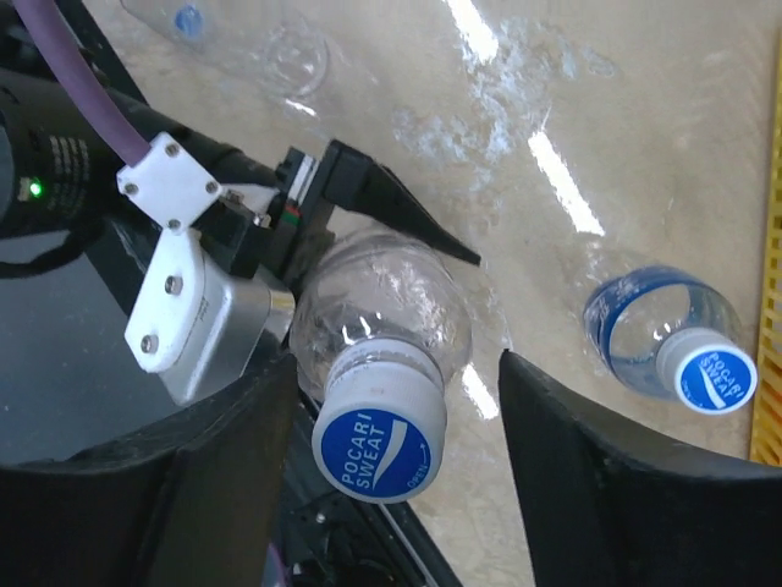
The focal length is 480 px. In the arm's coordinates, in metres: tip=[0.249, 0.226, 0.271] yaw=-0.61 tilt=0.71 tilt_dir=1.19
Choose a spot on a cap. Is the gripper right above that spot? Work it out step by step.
Cap: pixel (712, 376)
Where the gripper would land: (396, 358)
Gap right in the image ≈ 0.114 m
Gap up in the image ≈ -0.018 m
Image right, in the arm's axes = (cos(yaw), sin(yaw)) = (cos(-0.61), sin(-0.61)) = (0.820, -0.573)
Image up, in the arm's axes = (-sin(yaw), cos(yaw)) = (0.573, 0.820)
Move = gap right × image right + gap up × image up = 0.114 × (0.820, -0.573) + (-0.018) × (0.573, 0.820) = (0.083, -0.080) m
Goal = tip + move = (0.249, 0.226) + (0.083, -0.080) = (0.332, 0.146) m
Distance to move = √(0.083² + (-0.080)²) = 0.115 m
Lined up (within 0.02 m)? 0.115 ≥ 0.02, so no
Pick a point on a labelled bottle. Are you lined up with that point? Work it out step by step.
Labelled bottle: pixel (664, 330)
Where the gripper would land: (396, 358)
Gap right in the image ≈ 0.106 m
Gap up in the image ≈ -0.009 m, after correcting for the viewing angle (in raw pixels, the point is above the landing spot)
Image right, in the arm's axes = (cos(yaw), sin(yaw)) = (cos(-0.61), sin(-0.61)) = (0.820, -0.573)
Image up, in the arm's axes = (-sin(yaw), cos(yaw)) = (0.573, 0.820)
Move = gap right × image right + gap up × image up = 0.106 × (0.820, -0.573) + (-0.009) × (0.573, 0.820) = (0.082, -0.068) m
Goal = tip + move = (0.249, 0.226) + (0.082, -0.068) = (0.331, 0.158) m
Distance to move = √(0.082² + (-0.068)²) = 0.107 m
Lined up (within 0.02 m)? 0.107 ≥ 0.02, so no
